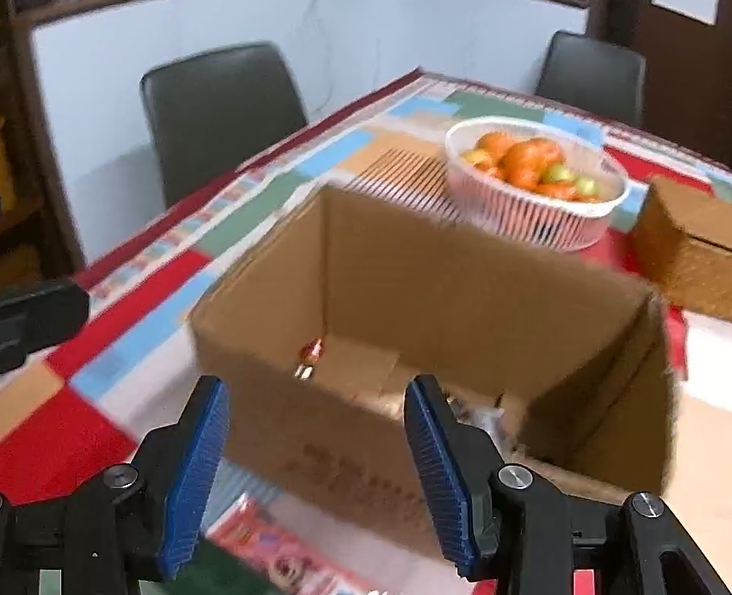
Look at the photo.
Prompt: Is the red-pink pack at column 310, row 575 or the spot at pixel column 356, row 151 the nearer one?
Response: Closer: the red-pink pack at column 310, row 575

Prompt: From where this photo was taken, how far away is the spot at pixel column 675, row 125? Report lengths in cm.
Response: 189.3 cm.

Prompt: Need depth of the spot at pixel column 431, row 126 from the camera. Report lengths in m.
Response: It's roughly 0.817 m from the lens.

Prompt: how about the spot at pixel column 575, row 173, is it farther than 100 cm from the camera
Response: nope

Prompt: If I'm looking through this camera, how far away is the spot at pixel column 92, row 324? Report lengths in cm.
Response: Its depth is about 39.3 cm.

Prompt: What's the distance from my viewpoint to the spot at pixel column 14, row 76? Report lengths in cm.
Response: Estimated at 73.8 cm.

